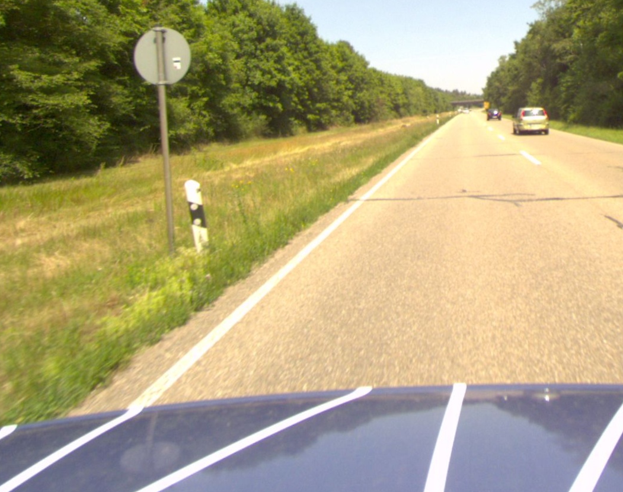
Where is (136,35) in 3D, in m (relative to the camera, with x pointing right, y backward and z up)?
(-9.26, -30.99, 11.36)

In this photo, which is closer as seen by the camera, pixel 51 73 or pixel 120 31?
pixel 51 73

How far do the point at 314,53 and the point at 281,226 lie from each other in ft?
179

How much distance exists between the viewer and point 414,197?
10139 millimetres

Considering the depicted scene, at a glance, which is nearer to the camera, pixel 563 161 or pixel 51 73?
pixel 563 161

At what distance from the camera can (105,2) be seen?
1135 inches

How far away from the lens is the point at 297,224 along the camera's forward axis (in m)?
7.76

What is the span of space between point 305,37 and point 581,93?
31.4 metres

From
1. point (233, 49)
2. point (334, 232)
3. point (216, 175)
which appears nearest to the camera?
point (334, 232)

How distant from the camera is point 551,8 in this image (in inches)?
1762

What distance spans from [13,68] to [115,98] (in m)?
6.15

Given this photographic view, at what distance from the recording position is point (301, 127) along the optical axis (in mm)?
57957

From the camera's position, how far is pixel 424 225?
7784 mm

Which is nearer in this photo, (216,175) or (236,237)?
(236,237)

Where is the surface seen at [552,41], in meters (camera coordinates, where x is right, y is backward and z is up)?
(25.10, -50.72, 20.94)

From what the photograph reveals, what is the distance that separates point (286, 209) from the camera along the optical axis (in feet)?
32.9

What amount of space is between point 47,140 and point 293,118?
33.9 meters

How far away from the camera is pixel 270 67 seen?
47.5 meters

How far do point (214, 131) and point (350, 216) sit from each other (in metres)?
33.3

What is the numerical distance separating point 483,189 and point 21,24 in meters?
21.2

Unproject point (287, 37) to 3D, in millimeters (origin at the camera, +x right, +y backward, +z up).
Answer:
(-2702, -56247, 21560)

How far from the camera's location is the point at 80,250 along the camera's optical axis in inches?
371

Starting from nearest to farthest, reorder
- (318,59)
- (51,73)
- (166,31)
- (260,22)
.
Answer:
(51,73) → (166,31) → (260,22) → (318,59)
